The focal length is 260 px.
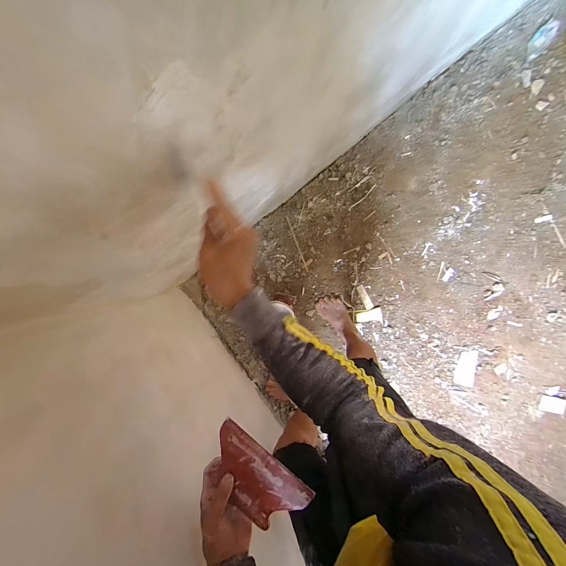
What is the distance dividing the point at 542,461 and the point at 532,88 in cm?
166.0

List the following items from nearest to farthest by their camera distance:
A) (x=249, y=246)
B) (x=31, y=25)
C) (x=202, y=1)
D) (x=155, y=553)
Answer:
(x=31, y=25), (x=202, y=1), (x=249, y=246), (x=155, y=553)

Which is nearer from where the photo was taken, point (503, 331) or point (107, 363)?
point (107, 363)

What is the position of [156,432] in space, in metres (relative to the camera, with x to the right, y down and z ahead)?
(-0.241, 0.284, 0.495)

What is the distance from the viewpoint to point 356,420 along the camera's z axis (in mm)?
288

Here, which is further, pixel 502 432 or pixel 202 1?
pixel 502 432

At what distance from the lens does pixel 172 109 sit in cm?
24.6

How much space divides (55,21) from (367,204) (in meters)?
1.120

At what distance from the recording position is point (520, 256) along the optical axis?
1161 millimetres

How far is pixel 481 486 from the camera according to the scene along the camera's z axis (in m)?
0.165

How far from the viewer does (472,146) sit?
1.131m

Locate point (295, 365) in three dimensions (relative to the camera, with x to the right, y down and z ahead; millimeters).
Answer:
(16, 110, 348)

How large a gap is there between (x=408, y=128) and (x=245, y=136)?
3.309ft

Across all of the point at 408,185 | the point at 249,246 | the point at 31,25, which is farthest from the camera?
the point at 408,185

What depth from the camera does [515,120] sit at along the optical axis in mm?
1124

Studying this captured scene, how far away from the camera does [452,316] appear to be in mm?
1187

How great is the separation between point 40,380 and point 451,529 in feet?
1.654

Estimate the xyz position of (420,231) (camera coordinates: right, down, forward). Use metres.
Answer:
(0.607, -0.228, 1.150)

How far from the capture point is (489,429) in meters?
1.217

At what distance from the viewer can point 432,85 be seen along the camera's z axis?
108.6cm

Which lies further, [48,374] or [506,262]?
[506,262]

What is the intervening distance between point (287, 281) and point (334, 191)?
433mm

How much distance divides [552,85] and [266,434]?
187.5 centimetres
